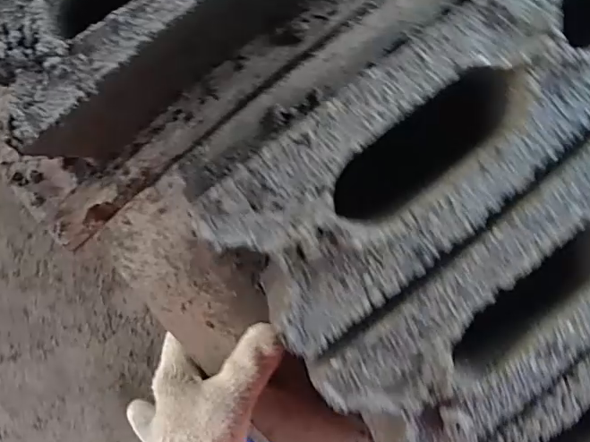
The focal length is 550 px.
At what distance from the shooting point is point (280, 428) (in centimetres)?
36.1

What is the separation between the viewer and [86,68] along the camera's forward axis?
22.1 cm

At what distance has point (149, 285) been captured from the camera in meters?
0.348

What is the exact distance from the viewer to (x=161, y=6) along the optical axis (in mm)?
221

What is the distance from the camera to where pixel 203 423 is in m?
0.316

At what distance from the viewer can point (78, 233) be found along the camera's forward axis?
38.0 centimetres

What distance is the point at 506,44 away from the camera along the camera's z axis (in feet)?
0.659

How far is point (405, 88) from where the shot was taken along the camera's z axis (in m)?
0.198
